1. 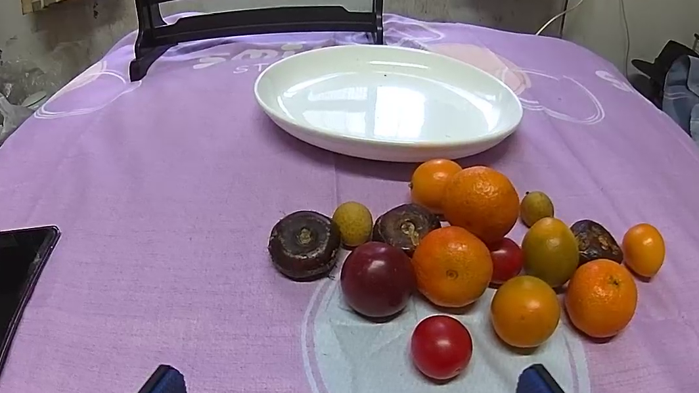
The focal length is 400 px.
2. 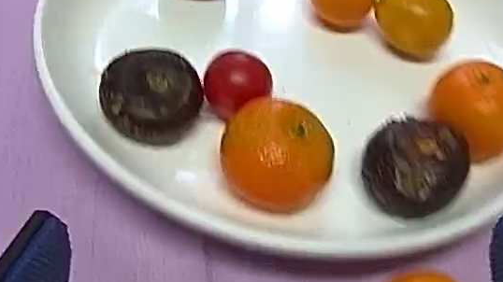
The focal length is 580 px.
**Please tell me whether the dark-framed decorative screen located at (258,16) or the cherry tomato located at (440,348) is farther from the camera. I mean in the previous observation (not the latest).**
the dark-framed decorative screen

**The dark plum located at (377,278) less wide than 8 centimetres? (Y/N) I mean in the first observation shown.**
Y

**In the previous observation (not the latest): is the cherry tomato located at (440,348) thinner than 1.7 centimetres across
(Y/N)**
N

